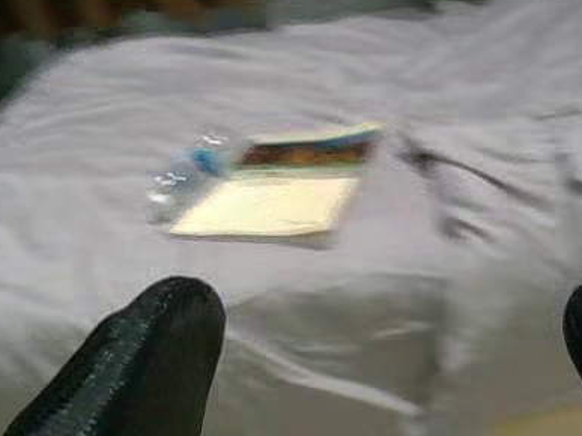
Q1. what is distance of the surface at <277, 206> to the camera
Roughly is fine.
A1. The depth is 734 mm.

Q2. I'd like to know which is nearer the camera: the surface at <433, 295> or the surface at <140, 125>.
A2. The closer one is the surface at <433, 295>.

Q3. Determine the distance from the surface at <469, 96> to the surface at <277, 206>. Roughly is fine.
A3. About 378 mm.

